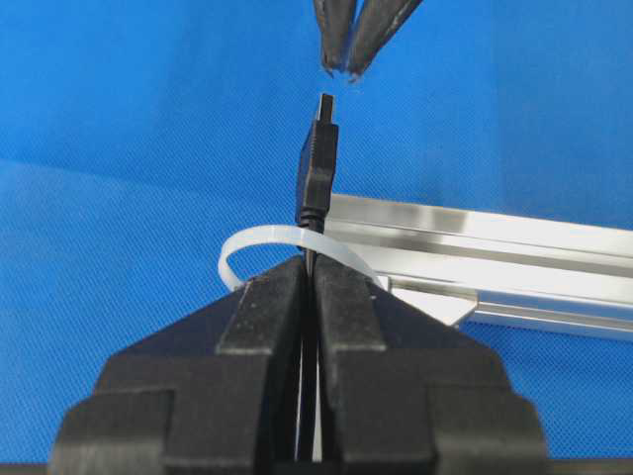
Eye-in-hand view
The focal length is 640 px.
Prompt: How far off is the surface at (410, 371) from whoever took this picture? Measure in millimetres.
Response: 82 millimetres

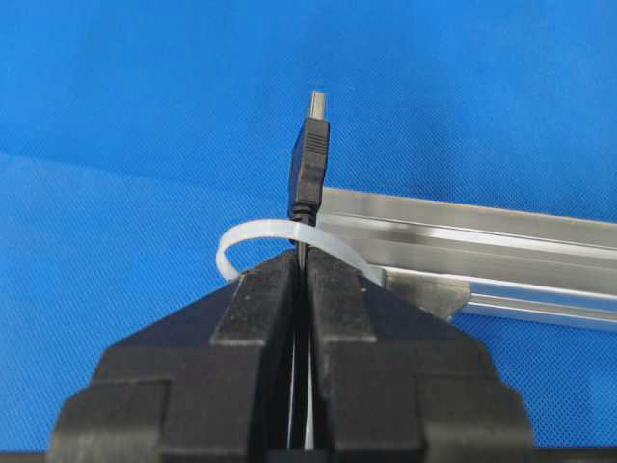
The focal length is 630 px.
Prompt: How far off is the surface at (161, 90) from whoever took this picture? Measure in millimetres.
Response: 275 millimetres

